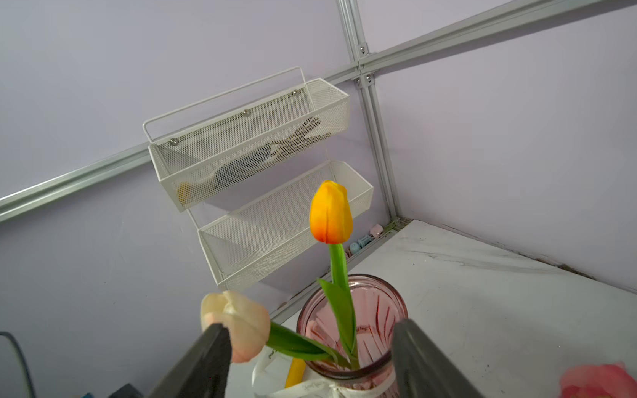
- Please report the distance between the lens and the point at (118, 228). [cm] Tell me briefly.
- The range from the camera to the point at (118, 228) is 44.8 centimeters.
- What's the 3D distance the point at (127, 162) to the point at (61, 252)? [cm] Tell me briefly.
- The straight-line distance between the point at (127, 162) and the point at (61, 252) is 17.5 centimeters.
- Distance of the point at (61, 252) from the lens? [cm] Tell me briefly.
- From the lens, the point at (61, 252) is about 41.5 centimeters away.
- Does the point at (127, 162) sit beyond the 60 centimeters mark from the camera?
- no
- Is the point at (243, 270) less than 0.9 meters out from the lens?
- yes
